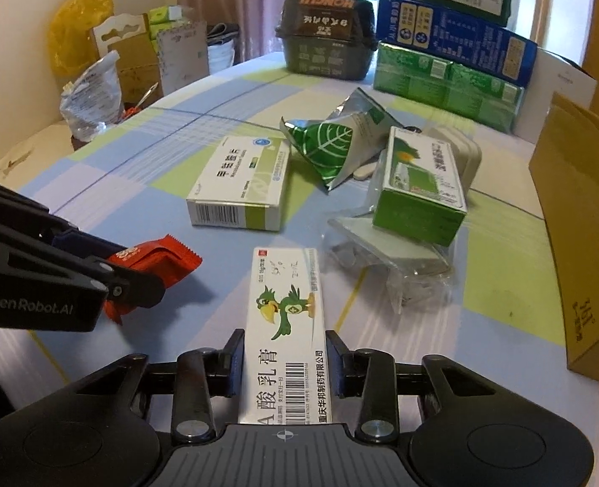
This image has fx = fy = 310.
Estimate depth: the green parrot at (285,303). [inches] 5.7 inches
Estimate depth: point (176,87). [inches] 43.4 inches
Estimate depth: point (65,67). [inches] 39.0 inches
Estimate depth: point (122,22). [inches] 40.9 inches
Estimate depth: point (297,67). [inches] 22.1 inches
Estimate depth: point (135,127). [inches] 15.5 inches
